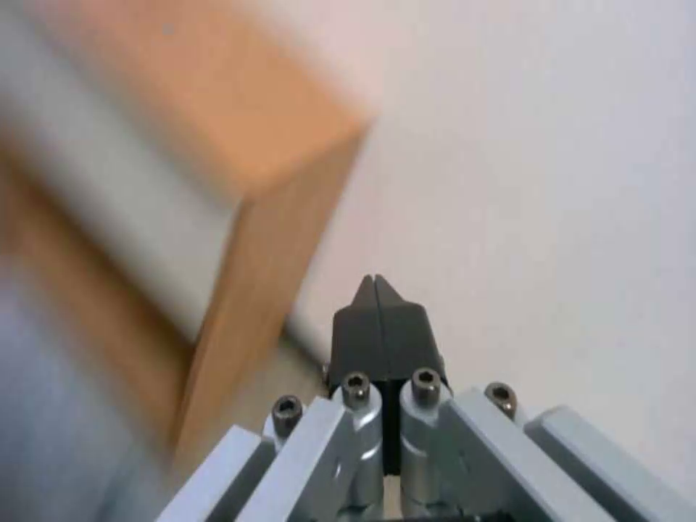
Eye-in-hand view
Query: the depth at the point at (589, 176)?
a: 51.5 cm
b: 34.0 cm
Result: a
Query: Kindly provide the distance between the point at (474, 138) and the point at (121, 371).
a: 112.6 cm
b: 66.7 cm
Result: b
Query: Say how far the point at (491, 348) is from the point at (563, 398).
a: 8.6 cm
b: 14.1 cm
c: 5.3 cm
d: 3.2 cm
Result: b
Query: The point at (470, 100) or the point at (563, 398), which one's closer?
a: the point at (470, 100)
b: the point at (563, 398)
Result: a
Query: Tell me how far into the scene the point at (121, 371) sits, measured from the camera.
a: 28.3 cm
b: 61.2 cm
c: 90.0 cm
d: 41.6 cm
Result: b
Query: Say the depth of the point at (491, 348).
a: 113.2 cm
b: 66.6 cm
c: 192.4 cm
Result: b
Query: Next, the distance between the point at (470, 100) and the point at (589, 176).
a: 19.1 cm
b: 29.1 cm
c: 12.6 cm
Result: a
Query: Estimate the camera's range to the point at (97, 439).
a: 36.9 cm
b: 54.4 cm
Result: b
